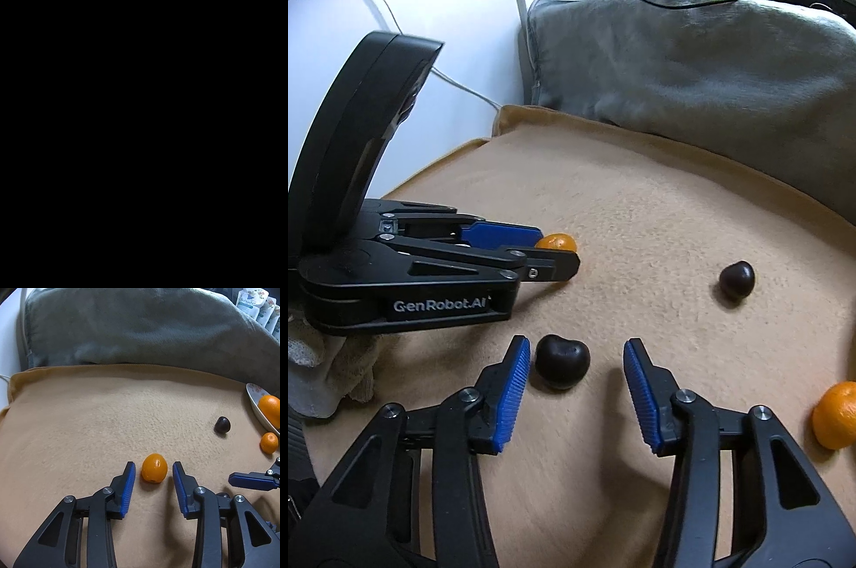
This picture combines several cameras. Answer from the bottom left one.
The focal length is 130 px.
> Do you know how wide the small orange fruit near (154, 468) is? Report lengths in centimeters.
Looks like 2.4 cm.
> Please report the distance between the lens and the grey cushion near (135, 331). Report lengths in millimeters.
Maybe 160 mm.
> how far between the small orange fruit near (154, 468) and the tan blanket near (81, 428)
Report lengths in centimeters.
Around 9.8 cm, point to point.
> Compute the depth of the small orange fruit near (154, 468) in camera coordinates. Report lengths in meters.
0.113 m, roughly.
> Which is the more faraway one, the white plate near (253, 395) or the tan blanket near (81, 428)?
Probably the white plate.
